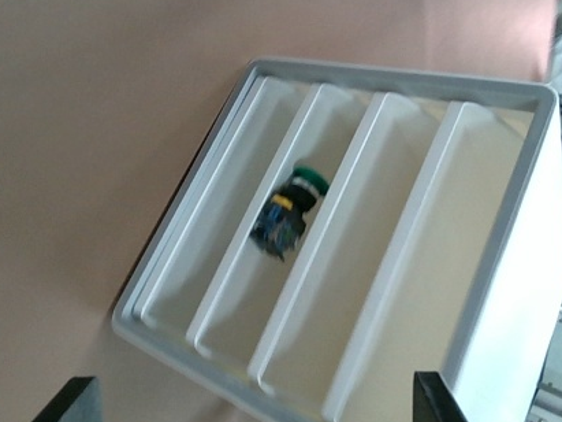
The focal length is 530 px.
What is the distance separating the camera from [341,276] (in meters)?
0.405

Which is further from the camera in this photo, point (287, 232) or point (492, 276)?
point (287, 232)

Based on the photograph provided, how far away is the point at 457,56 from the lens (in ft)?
3.059

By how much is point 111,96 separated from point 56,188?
0.081 metres

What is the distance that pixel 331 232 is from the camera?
409mm

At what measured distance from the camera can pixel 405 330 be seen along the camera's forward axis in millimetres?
352

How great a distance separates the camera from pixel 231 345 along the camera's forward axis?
42.1cm

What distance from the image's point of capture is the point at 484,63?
1.061 meters

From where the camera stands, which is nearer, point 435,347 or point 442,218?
point 435,347

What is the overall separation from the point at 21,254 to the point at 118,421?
0.209m

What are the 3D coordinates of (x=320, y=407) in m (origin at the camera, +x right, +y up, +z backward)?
(0.027, -0.134, -0.367)

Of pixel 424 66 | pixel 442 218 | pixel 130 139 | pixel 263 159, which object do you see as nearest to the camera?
pixel 442 218

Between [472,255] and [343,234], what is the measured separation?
0.330 ft

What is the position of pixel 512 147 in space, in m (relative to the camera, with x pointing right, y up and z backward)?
(0.172, 0.048, -0.388)

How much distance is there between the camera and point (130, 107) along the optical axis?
42.6 cm

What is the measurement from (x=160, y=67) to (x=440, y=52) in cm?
59.1

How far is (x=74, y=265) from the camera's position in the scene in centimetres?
42.6

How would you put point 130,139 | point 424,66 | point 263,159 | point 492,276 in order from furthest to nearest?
point 424,66 → point 263,159 → point 130,139 → point 492,276

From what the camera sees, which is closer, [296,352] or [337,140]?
[296,352]

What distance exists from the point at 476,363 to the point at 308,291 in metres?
0.126

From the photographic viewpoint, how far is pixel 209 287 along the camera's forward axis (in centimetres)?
43.0

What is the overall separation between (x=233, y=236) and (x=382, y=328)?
0.174m

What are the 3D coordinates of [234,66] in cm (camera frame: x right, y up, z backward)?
(-4.5, 13.9, -50.5)
